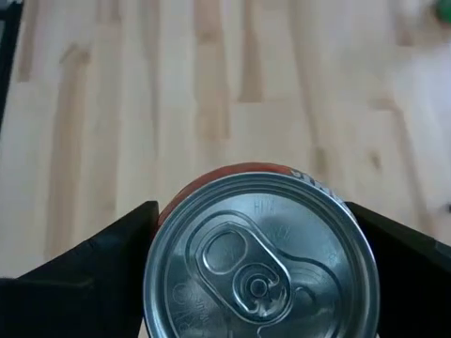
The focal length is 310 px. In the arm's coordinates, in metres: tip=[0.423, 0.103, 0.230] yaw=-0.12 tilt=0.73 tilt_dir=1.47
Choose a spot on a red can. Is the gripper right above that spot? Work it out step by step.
Red can: pixel (259, 258)
Where the gripper would land: (259, 217)
Gap right in the picture: about -0.002 m
Gap up in the picture: about -0.016 m
Picture right, in the arm's axes = (cos(yaw), sin(yaw)) = (cos(-0.12), sin(-0.12)) = (0.993, -0.120)
Picture up, in the arm's axes = (-sin(yaw), cos(yaw)) = (0.120, 0.993)
Move = gap right * picture right + gap up * picture up = -0.002 * (0.993, -0.120) + (-0.016) * (0.120, 0.993) = (-0.004, -0.016) m
Target = tip + move = (0.423, 0.103) + (-0.004, -0.016) = (0.419, 0.087) m
Length of the move = sqrt((-0.004)^2 + (-0.016)^2) = 0.016 m
Lined up (within 0.02 m)? 0.016 < 0.02, so yes
